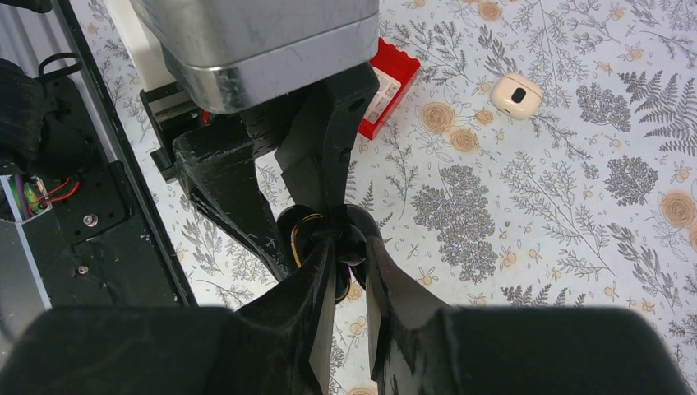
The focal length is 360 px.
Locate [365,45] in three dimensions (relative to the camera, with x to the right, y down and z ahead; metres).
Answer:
(0.003, -0.033, 0.075)

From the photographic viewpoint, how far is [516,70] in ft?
1.406

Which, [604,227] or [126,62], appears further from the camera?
[126,62]

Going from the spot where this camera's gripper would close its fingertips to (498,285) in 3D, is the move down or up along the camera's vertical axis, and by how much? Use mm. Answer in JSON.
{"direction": "down", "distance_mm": 72}

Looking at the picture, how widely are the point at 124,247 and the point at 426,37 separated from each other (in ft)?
1.408

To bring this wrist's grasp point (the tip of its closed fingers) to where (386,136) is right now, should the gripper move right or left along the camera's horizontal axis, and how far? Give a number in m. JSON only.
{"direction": "right", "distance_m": 0.041}

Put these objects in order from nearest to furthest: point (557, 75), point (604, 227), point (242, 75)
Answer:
1. point (242, 75)
2. point (604, 227)
3. point (557, 75)

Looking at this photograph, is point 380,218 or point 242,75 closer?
point 242,75

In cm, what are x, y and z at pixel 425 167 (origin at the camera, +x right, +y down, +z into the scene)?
(8.4, -3.9, 40.6)

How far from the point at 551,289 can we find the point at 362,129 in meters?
0.268

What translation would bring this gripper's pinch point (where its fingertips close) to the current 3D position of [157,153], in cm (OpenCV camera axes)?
(-9.3, -4.1, 2.1)

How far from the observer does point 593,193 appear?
400 mm

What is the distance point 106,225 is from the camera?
38.9 centimetres

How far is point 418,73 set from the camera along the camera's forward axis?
1.405 feet

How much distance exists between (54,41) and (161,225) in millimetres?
278

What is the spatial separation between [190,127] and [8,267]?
429 millimetres

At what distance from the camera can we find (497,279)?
0.383 metres

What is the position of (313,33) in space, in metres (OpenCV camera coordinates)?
(-0.007, -0.031, 0.065)

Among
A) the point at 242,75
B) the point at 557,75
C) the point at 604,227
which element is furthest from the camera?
the point at 557,75

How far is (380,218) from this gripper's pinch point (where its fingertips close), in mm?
249

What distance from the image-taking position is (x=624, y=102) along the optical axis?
1.377ft

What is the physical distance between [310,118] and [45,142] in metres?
0.348

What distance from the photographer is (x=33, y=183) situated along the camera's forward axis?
40.8 centimetres

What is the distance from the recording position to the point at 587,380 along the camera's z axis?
0.029m

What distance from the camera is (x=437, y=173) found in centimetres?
40.5

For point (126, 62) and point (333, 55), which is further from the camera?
point (126, 62)

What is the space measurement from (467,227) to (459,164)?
7.2 centimetres
